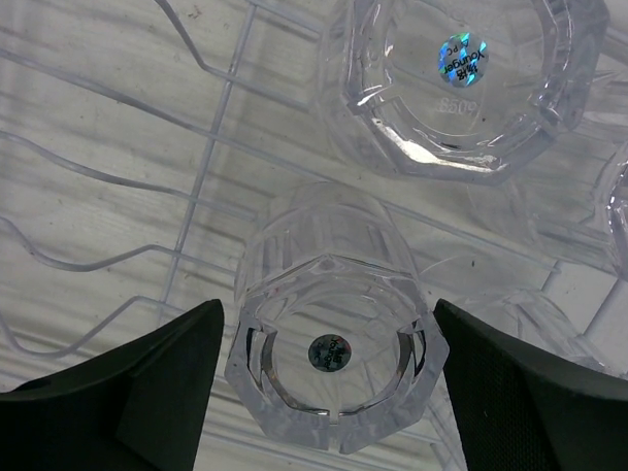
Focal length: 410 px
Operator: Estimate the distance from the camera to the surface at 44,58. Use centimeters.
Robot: 20.1 cm
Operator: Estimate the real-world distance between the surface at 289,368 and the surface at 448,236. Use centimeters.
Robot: 13.6 cm
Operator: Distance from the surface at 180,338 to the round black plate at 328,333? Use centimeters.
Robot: I can't answer that: there isn't a round black plate in the photo.
